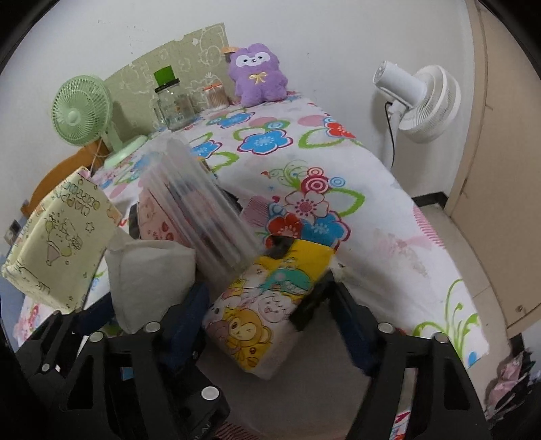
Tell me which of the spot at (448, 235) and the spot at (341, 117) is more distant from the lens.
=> the spot at (448, 235)
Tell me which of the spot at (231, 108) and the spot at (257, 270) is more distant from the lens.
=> the spot at (231, 108)
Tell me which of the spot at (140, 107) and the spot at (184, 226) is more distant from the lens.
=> the spot at (140, 107)
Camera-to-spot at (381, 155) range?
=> 0.743 m
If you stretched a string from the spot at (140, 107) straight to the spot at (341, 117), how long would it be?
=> 0.703 m
